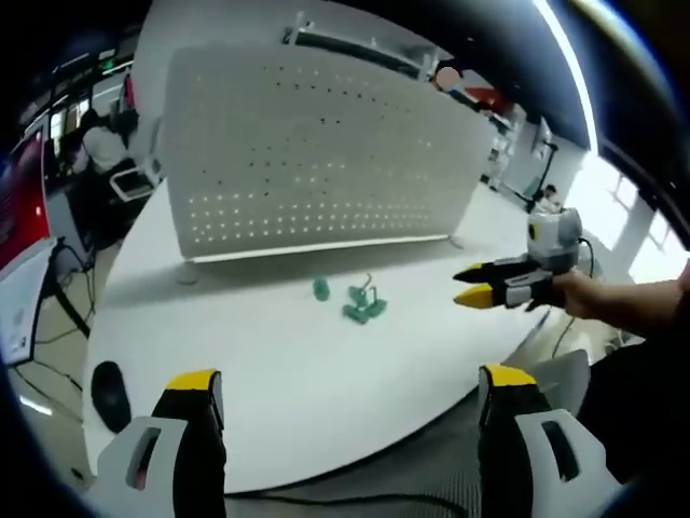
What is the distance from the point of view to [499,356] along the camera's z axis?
0.34 metres

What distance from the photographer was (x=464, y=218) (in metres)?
0.84

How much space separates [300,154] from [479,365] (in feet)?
1.50

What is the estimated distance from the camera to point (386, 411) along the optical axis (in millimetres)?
246

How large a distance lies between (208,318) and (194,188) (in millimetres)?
200

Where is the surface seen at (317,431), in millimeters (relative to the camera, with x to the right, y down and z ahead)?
(-36, 192, 212)

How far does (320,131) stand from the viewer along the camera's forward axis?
31.3 centimetres

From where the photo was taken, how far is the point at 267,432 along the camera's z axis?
0.20 m

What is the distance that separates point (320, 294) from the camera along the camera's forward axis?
37.5 centimetres

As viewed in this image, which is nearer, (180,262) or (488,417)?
(488,417)

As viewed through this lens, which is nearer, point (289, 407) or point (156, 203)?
point (289, 407)

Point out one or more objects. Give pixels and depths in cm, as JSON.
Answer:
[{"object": "pegboard", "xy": [322, 150], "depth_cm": 33.8}]

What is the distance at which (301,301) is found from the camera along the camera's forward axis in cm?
35.9

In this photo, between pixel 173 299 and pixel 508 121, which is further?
pixel 508 121

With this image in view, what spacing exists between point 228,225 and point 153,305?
0.635ft

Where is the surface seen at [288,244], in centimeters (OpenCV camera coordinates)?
(-11.8, -3.8, 43.5)

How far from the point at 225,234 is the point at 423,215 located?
0.45 meters

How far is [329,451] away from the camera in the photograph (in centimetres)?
19.4
